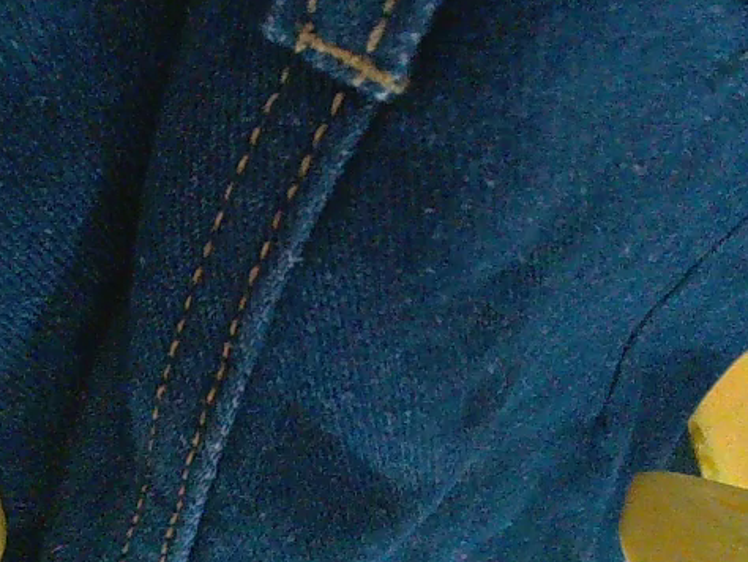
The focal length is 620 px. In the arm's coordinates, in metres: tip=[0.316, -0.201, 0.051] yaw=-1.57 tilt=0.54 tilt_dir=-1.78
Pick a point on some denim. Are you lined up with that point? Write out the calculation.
Denim: pixel (327, 297)
Spot straight below the gripper: (311, 506)
Error right in the image ≈ 0.004 m
Error up in the image ≈ 0.035 m
Image right, in the arm's axes = (cos(yaw), sin(yaw)) = (cos(-1.57), sin(-1.57)) = (0.001, -1.000)
Image up, in the arm's axes = (-sin(yaw), cos(yaw)) = (1.000, 0.001)
Move = error right × image right + error up × image up = 0.004 × (0.001, -1.000) + 0.035 × (1.000, 0.001) = (0.035, -0.004) m
Goal = tip + move = (0.316, -0.201) + (0.035, -0.004) = (0.351, -0.205) m
Distance to move = √(0.035² + (-0.004)²) = 0.035 m
Lined up (within 0.02 m)? 0.035 ≥ 0.02, so no
